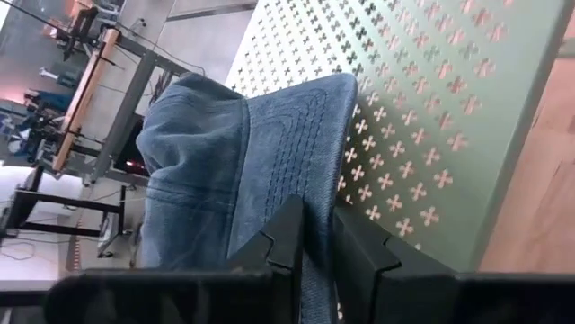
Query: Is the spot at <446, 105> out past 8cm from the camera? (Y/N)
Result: Y
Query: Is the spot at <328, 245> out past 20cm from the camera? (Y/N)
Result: N
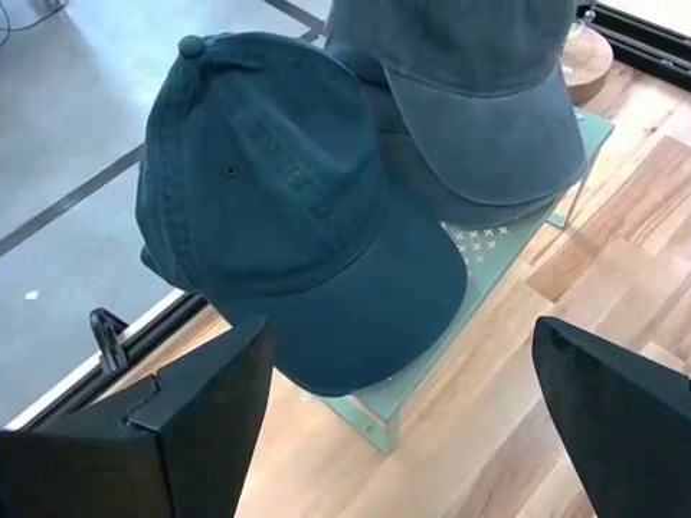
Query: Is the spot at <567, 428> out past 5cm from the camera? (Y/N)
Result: Y
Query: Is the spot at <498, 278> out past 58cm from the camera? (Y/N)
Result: N
